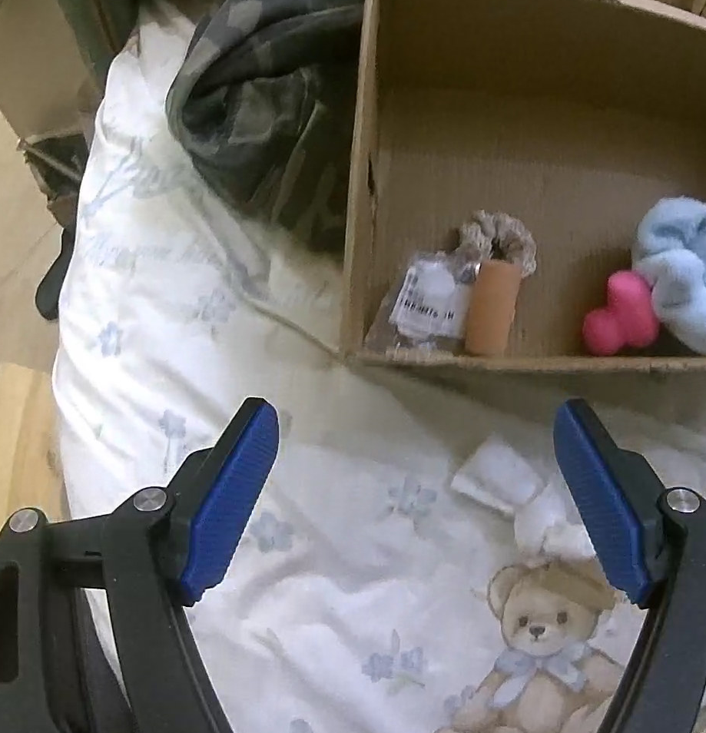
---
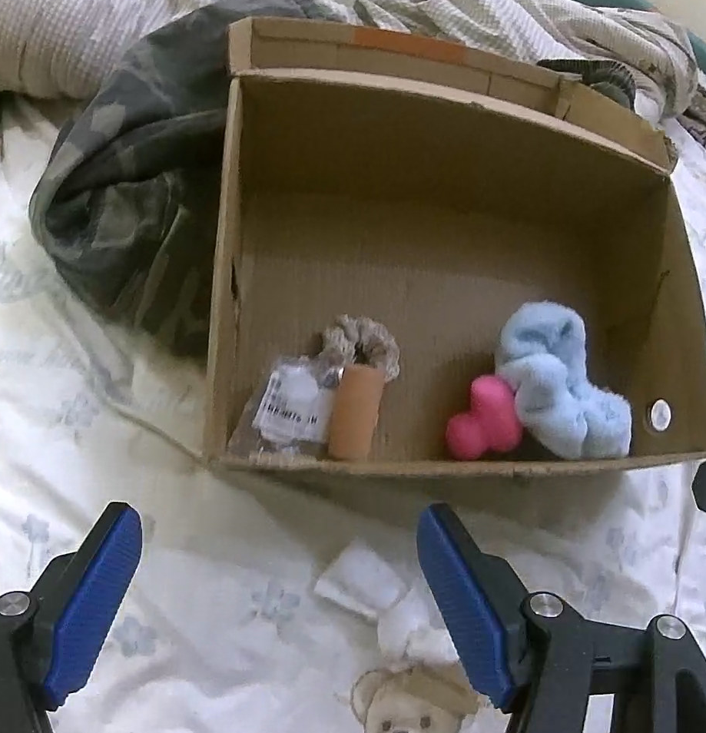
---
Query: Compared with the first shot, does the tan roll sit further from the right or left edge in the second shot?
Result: Right
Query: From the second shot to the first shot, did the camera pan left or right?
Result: Left
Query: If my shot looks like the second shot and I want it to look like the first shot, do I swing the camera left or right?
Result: Left
